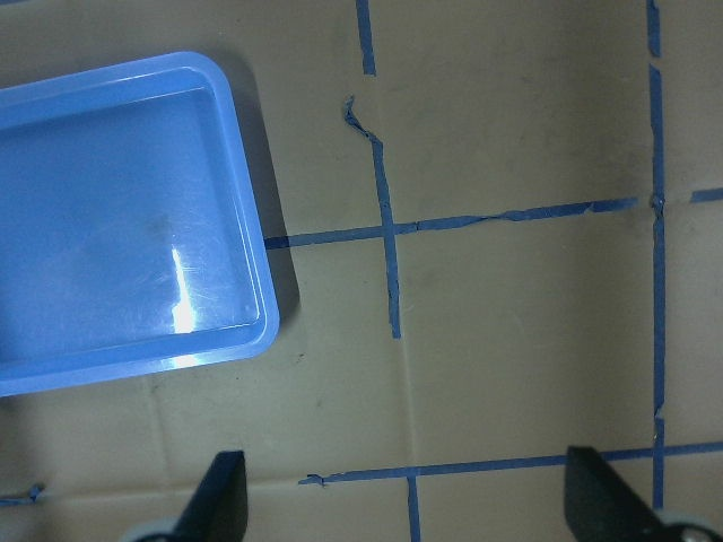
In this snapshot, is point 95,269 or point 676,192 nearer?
point 676,192

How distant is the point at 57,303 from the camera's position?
0.50 metres

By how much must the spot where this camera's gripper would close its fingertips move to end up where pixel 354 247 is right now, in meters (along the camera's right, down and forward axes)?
(-0.021, -0.079, 0.315)

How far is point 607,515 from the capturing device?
0.391 ft

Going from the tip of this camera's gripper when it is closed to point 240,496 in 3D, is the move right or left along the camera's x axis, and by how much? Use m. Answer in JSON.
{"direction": "left", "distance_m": 0.044}

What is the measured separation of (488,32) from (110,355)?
449 millimetres

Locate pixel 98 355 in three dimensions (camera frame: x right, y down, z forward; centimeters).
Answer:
(-25.4, 8.0, 50.2)

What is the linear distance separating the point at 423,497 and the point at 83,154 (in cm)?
45.5

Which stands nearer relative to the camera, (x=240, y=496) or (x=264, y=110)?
(x=240, y=496)

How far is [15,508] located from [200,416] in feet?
0.76

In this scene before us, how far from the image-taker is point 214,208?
1.553ft

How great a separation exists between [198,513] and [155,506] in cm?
49.4

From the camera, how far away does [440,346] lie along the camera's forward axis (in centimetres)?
49.0

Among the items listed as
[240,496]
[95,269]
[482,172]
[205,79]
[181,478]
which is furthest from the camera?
[181,478]

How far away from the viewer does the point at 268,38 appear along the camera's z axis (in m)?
0.45

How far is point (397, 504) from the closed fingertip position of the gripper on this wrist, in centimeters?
40.3

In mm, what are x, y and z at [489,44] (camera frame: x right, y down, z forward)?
(105, -189, 438)

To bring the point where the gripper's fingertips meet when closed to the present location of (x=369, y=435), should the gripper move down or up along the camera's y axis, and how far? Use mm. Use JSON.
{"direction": "down", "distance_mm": 102}

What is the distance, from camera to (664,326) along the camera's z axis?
477 mm

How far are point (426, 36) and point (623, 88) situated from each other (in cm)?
17.1

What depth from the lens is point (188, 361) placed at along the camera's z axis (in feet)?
1.55

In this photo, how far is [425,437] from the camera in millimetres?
508

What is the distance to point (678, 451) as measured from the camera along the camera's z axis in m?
0.50

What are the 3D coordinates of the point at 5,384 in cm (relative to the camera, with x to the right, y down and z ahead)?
(-33.3, 10.5, 48.5)

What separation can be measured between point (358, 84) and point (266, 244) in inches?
6.39

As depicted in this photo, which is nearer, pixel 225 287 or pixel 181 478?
pixel 225 287

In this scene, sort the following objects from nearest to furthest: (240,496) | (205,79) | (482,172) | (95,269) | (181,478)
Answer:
(240,496)
(205,79)
(482,172)
(95,269)
(181,478)
